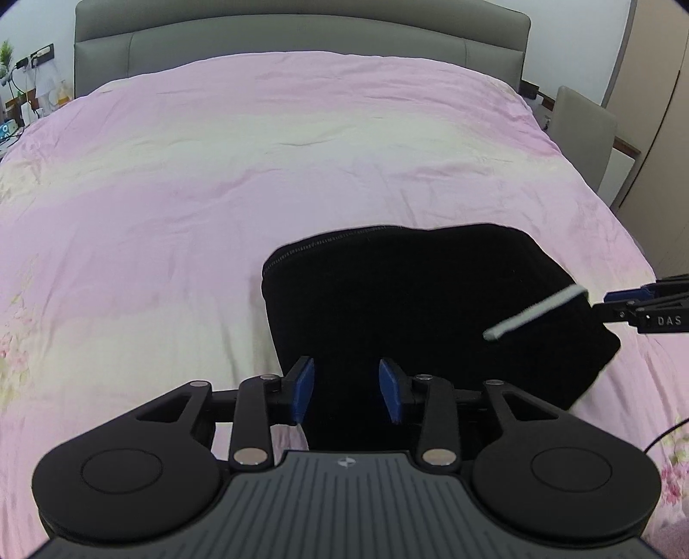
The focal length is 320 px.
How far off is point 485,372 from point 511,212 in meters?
0.375

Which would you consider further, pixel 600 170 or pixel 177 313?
pixel 600 170

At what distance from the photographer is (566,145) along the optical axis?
3.080 feet

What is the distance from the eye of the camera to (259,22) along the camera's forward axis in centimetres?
77.7

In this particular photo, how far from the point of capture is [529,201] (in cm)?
51.7

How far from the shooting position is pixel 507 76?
980 mm

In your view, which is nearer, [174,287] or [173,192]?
[174,287]

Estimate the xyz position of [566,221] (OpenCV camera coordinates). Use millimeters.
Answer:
(410, -119, 479)

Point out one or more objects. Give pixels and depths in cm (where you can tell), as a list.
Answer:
- white strip [535,311]: 27.0 cm
- grey chair [581,129]: 88.9 cm
- grey padded headboard [301,38]: 82.1 cm
- pink bedspread [215,181]: 44.8 cm
- thin black cable [661,436]

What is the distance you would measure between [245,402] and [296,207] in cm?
36.8

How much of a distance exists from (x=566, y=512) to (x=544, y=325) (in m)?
0.272

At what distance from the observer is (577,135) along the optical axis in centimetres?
90.5

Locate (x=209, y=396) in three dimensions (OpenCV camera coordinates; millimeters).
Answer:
(-42, 35, 90)

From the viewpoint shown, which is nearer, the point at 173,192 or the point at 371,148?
the point at 173,192

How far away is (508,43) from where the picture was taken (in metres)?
0.901

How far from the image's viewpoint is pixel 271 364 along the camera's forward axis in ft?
0.900

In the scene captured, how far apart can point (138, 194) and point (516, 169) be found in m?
0.749

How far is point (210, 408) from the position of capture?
0.087 meters
